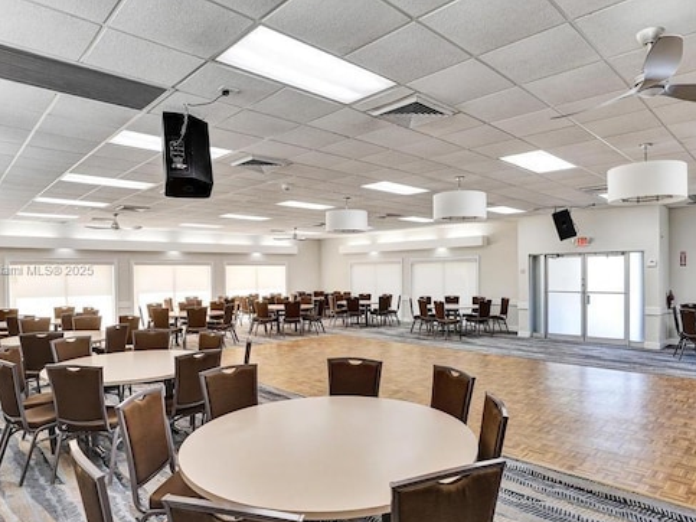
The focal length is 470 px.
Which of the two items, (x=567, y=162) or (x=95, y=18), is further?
(x=567, y=162)

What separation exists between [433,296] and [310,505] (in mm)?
13960

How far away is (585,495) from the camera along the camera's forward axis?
10.8 feet

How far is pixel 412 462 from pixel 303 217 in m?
9.69

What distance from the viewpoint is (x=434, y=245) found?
14424 mm

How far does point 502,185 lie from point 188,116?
17.2ft

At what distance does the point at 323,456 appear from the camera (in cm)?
216

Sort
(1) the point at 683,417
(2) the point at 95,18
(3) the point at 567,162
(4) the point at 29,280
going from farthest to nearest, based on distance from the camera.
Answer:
(4) the point at 29,280 → (3) the point at 567,162 → (1) the point at 683,417 → (2) the point at 95,18

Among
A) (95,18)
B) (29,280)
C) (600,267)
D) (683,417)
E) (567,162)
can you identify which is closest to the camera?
(95,18)

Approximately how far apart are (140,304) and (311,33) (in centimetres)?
1338

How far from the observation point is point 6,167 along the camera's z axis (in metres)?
6.10

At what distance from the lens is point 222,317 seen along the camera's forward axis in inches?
450

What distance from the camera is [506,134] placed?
4852mm

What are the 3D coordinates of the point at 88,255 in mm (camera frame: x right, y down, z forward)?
(-7210, -131, 13343)

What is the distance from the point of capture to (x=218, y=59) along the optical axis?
3.20 metres

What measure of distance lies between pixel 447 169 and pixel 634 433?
3814 millimetres

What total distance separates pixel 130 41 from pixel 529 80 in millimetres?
2761

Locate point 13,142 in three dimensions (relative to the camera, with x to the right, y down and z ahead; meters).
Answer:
(-3.43, -1.22, 4.98)

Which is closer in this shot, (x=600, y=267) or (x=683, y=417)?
(x=683, y=417)

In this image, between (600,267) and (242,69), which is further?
(600,267)

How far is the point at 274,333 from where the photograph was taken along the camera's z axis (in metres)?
12.8

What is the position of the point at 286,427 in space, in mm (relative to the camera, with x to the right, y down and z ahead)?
(-341, 927, 2599)

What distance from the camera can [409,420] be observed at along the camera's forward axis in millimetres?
2651
